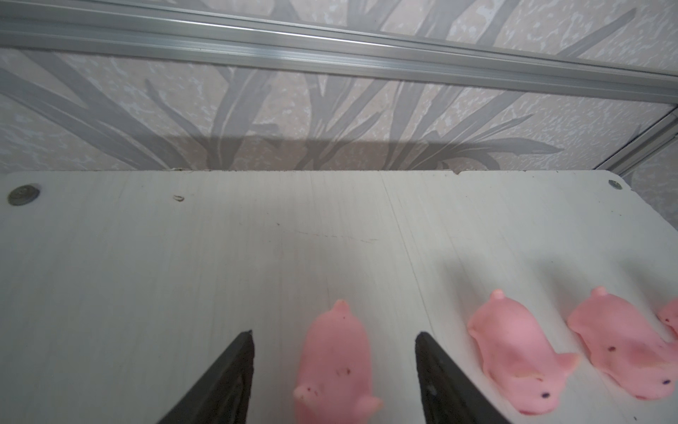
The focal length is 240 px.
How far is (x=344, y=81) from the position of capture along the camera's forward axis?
0.288 metres

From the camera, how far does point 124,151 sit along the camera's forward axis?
0.307 m

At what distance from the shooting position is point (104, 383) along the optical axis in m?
0.096

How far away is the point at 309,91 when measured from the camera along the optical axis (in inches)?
11.45

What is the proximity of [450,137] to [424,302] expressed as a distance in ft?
1.087

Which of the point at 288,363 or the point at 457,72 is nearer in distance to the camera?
the point at 288,363

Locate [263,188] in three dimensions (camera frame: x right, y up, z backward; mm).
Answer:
(-51, 14, -164)

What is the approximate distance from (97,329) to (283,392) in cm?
8.7

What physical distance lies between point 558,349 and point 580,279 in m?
0.060

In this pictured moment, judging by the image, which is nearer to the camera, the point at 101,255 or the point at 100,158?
the point at 101,255

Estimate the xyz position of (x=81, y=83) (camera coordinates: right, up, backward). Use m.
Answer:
(-0.259, 0.120, -0.240)

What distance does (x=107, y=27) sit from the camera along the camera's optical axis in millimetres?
193

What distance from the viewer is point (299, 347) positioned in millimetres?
115

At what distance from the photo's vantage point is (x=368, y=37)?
24.4 cm

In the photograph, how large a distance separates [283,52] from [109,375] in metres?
0.248

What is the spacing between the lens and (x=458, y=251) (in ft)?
0.529

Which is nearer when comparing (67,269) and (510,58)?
(67,269)
